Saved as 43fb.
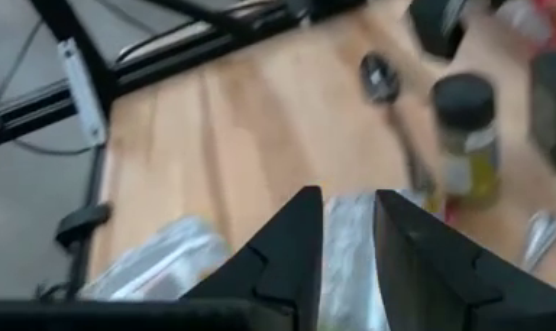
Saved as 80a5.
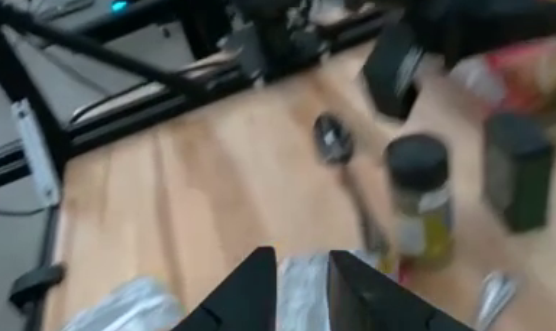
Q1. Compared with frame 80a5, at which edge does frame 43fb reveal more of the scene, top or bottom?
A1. Bottom

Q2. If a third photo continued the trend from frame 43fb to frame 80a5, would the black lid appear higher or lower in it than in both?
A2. Lower

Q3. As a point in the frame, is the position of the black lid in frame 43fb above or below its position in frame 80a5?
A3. Above

